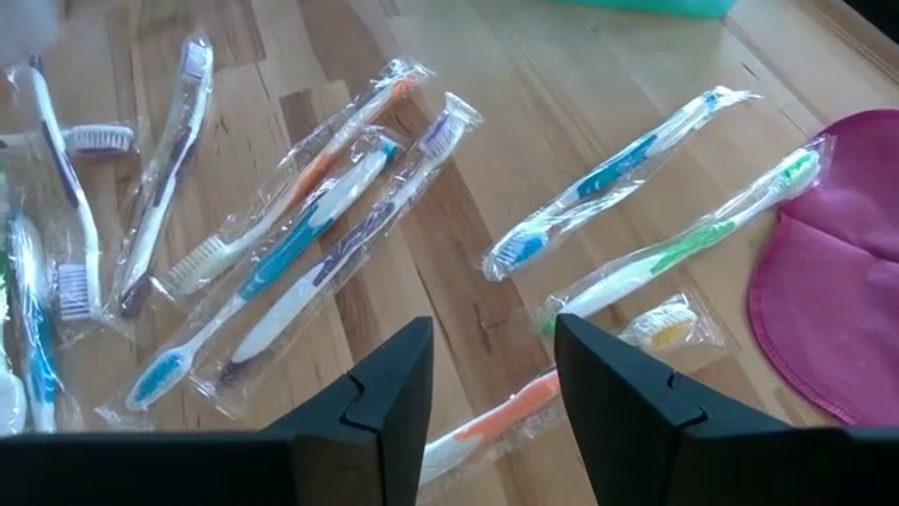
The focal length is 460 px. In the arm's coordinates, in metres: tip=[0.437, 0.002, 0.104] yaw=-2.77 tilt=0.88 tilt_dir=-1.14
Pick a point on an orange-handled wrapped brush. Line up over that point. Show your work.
Orange-handled wrapped brush: at (490, 413)
Where the gripper would land: (500, 412)
Gap right in the image ≈ -0.004 m
Gap up in the image ≈ 0.000 m
Image right, in the arm's axes = (cos(yaw), sin(yaw)) = (cos(-2.77), sin(-2.77)) = (-0.932, -0.363)
Image up, in the arm's axes = (-sin(yaw), cos(yaw)) = (0.363, -0.932)
Move = gap right * image right + gap up * image up = -0.004 * (-0.932, -0.363) + 0.000 * (0.363, -0.932) = (0.004, 0.001) m
Goal = tip + move = (0.437, 0.002) + (0.004, 0.001) = (0.441, 0.003) m
Distance to move = sqrt(0.004^2 + 0.001^2) = 0.004 m
Already lined up (within 0.02 m)? 0.004 < 0.02, so yes
